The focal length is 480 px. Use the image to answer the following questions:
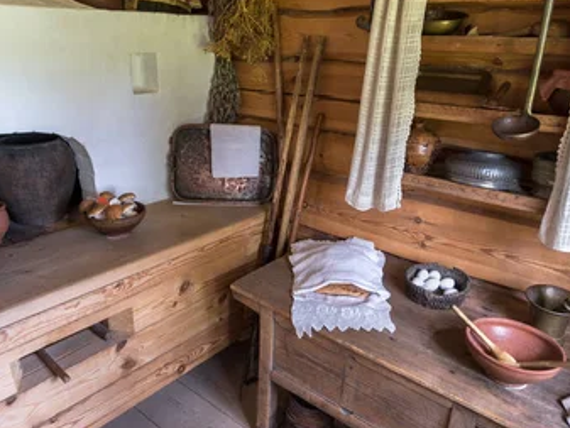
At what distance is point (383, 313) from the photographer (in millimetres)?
1422

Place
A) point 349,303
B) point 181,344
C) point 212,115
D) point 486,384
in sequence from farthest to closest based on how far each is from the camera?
point 212,115 > point 181,344 > point 349,303 > point 486,384

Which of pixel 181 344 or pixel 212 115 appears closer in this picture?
pixel 181 344

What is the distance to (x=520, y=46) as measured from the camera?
50.7 inches

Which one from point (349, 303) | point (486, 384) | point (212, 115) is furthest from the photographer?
point (212, 115)

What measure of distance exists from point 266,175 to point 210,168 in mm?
235

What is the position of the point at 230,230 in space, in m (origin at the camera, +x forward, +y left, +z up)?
(1.80, 0.21, -0.07)

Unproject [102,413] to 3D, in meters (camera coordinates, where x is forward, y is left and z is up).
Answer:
(1.51, 0.60, -0.66)

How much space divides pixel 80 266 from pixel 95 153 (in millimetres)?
515

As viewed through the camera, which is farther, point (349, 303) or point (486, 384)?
point (349, 303)

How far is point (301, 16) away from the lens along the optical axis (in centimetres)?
183

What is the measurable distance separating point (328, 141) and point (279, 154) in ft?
0.67

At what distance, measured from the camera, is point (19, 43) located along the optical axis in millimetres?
1447

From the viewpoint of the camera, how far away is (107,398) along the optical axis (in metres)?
1.51

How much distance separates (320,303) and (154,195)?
93 cm

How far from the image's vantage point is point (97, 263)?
1.44 m

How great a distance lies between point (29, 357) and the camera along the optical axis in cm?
142

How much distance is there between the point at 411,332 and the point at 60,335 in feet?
3.30

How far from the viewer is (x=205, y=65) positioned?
6.75 ft

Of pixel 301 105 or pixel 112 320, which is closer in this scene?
pixel 112 320

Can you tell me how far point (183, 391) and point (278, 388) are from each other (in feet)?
1.52

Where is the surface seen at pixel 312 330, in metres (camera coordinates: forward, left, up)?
(1.39, -0.07, -0.34)

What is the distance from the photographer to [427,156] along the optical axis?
149 cm
